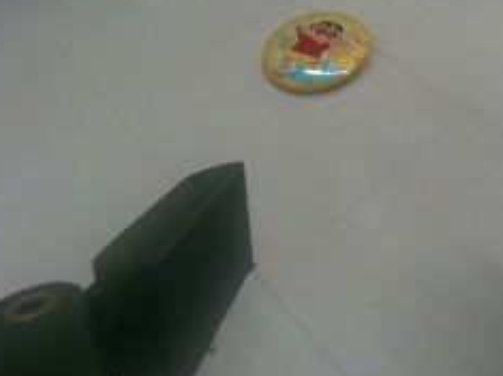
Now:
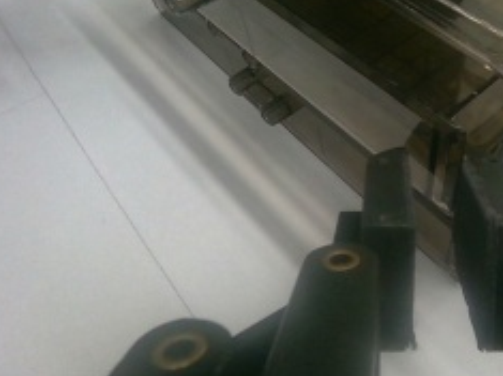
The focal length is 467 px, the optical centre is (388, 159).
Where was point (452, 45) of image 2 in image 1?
out of view
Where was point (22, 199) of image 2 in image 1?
out of view
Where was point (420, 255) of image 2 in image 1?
out of view
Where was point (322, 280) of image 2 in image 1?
on the gripper
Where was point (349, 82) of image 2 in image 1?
out of view
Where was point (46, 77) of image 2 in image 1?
out of view
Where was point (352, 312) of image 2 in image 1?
on the gripper
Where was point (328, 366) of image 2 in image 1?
on the gripper
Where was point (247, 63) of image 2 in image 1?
out of view
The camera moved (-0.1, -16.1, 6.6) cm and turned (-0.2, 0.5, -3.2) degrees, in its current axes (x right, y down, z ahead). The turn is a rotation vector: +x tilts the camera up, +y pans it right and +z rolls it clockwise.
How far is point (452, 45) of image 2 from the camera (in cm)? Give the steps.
In image 1: out of view, so can't triangulate
Estimated depth ≈ 8.0 cm
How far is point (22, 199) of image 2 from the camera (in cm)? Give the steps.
In image 1: out of view, so can't triangulate
Estimated depth ≈ 19.9 cm
